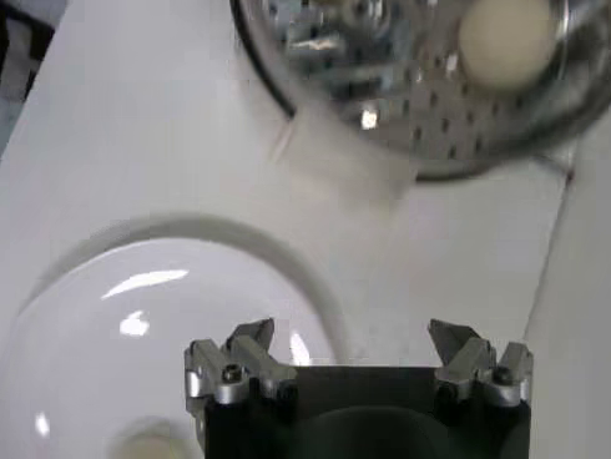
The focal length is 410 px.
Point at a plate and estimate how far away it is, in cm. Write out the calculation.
Location: (86, 384)
Edge pixels: (154, 240), (158, 435)
Span in the image = √((158 − 154)² + (435 − 240)²) = 195 px
Real span ≈ 19.5 cm
Distance from the camera = focal length × real span ÷ span in the image = 410 × 19.5 ÷ 195 = 41.0 cm
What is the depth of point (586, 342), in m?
0.418
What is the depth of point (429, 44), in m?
0.322
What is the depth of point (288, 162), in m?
0.441
